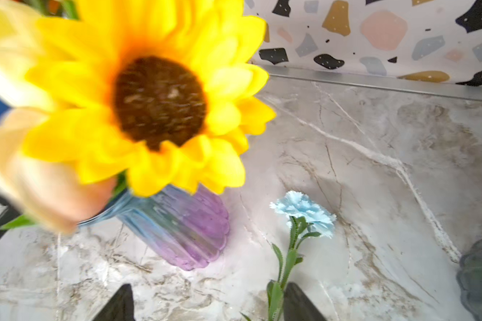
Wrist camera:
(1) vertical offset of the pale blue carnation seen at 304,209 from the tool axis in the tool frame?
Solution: Down by 3.3 inches
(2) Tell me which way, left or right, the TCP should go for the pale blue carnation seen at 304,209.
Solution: Right
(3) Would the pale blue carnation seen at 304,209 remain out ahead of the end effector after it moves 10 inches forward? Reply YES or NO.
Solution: NO
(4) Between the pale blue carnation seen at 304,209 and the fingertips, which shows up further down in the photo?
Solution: The fingertips
